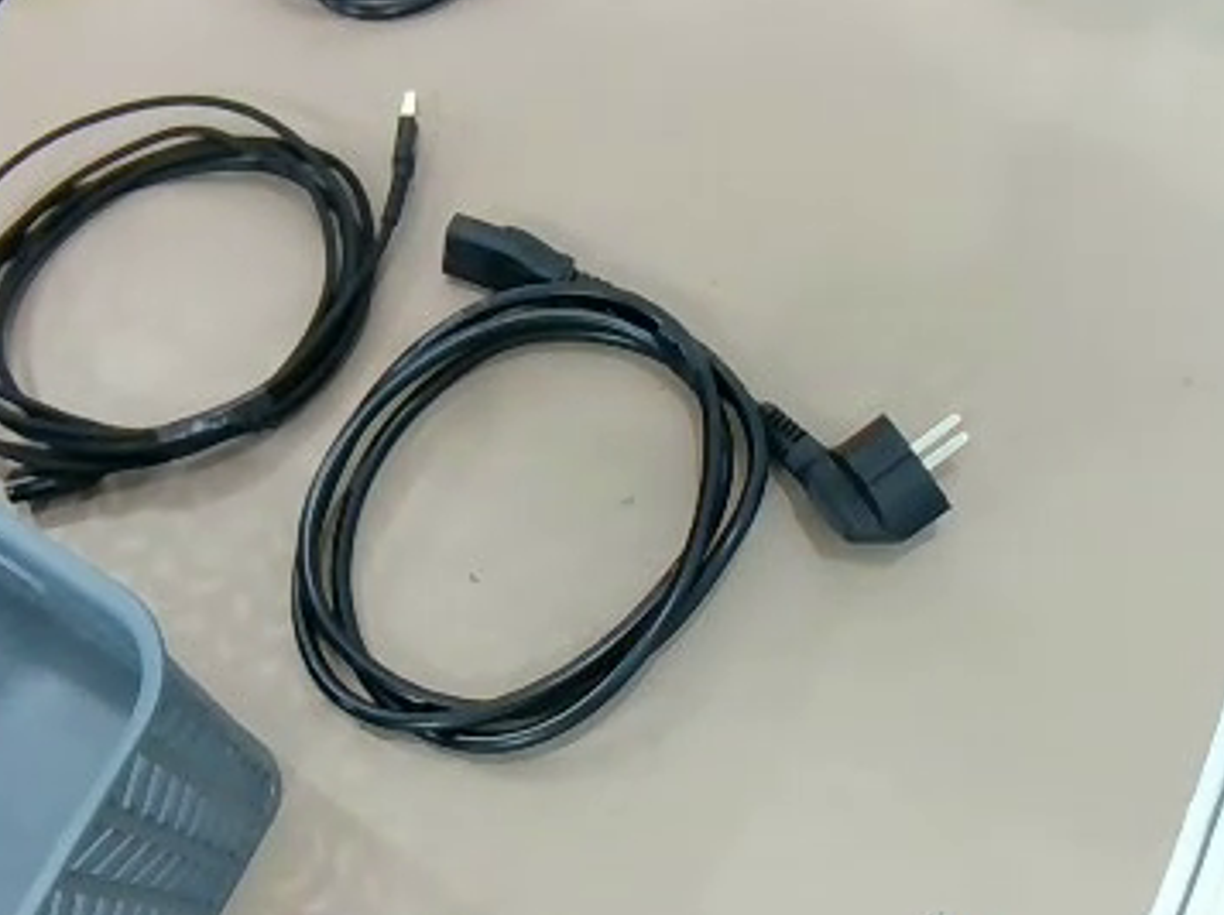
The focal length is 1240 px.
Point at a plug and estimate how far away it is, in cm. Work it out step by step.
Location: (872, 488)
Endpoints: (860, 543), (867, 427)
Apparent size = √((867 - 860)² + (543 - 427)²) = 116 px
True size ≈ 3.6 cm
Depth = focal length × true size / apparent size = 1240 × 3.6 / 116 = 38.5 cm
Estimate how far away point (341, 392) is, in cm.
42.2
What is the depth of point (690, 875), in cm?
36.5
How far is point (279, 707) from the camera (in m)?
0.39
